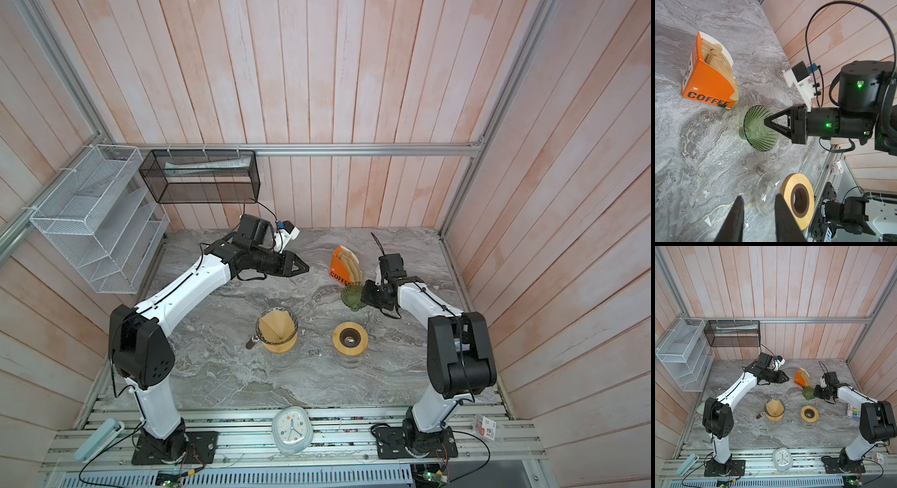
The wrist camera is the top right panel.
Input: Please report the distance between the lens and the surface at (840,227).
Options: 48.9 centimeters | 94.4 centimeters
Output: 48.9 centimeters
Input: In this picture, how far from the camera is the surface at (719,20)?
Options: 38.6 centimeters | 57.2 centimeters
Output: 38.6 centimeters
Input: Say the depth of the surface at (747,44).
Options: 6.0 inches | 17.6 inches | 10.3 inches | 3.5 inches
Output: 17.6 inches
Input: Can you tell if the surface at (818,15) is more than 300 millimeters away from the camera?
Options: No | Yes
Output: Yes
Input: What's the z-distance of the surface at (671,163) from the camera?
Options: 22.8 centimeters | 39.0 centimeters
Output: 22.8 centimeters
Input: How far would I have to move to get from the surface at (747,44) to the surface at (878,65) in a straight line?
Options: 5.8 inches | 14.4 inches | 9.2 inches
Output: 14.4 inches
